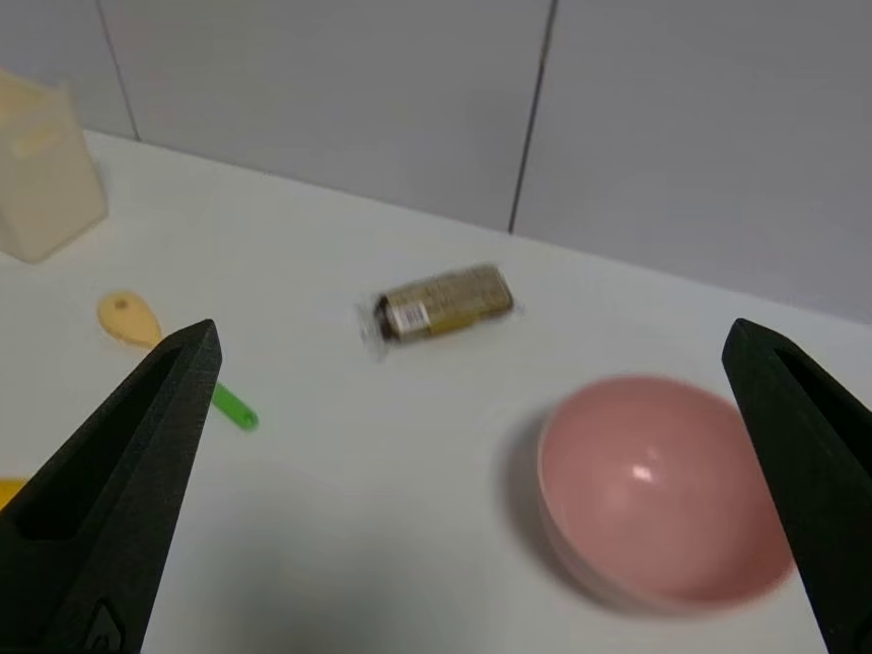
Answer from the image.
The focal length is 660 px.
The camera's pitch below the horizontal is 46°.
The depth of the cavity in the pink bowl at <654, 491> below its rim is 58 millimetres.
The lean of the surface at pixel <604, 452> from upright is 38°.
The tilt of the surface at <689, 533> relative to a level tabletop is 15°.
